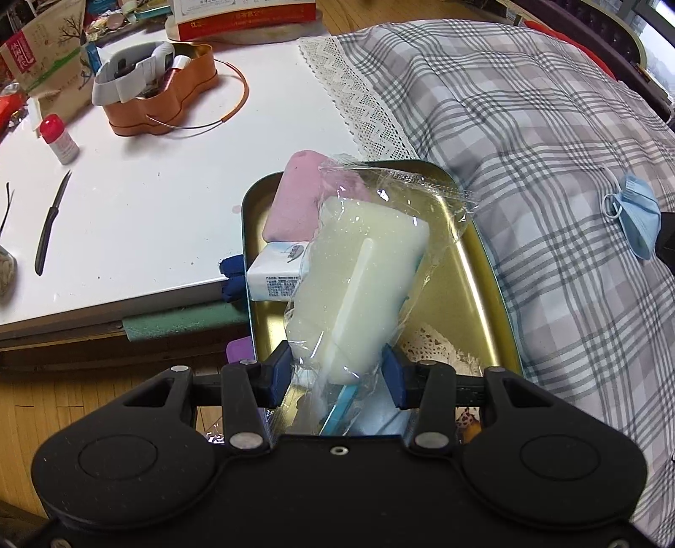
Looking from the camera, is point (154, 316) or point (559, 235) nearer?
point (559, 235)

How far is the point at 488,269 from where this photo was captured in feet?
0.81

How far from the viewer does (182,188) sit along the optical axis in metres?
0.30

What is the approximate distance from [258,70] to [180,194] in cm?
25.0

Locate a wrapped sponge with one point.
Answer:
(359, 278)

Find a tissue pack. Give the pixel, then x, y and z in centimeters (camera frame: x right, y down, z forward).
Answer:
[274, 282], at (-4.5, 0.5, 21.1)

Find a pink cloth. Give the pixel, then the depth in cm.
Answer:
[304, 197], 23.4 cm

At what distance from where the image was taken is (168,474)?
0.147ft

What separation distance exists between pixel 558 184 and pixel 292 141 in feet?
0.94

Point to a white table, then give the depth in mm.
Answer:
(147, 210), 287 mm

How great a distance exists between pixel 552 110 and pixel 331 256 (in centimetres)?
35.1

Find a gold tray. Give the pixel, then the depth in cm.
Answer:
(484,269), 25.3 cm

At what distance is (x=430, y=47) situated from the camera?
0.33m

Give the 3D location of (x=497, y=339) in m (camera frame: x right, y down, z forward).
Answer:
(0.135, 0.056, 0.244)

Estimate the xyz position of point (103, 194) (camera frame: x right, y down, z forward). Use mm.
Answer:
(-284, -96, 290)

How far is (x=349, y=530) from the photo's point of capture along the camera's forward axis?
1.51 inches

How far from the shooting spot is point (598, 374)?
0.596 feet

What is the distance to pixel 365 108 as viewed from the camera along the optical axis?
0.36 m

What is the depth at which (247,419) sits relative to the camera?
0.07m

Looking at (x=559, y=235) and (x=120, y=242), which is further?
(x=120, y=242)

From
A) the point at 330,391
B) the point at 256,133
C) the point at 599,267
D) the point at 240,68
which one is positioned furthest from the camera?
the point at 240,68

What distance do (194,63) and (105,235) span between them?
25.1 centimetres
